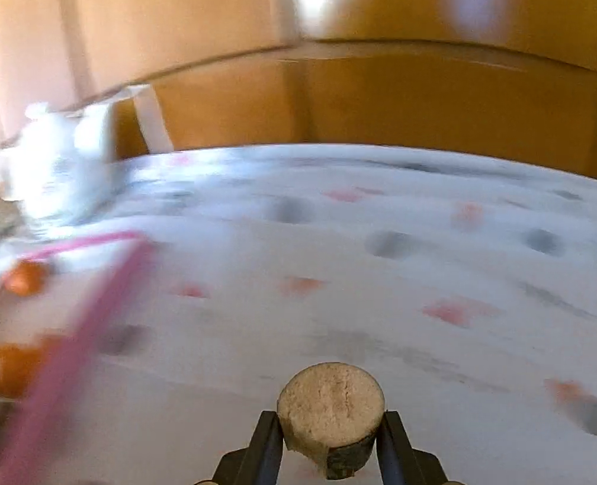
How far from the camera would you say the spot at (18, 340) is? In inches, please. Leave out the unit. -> 10
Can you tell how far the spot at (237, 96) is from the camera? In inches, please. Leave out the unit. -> 18
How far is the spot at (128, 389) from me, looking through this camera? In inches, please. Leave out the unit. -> 7
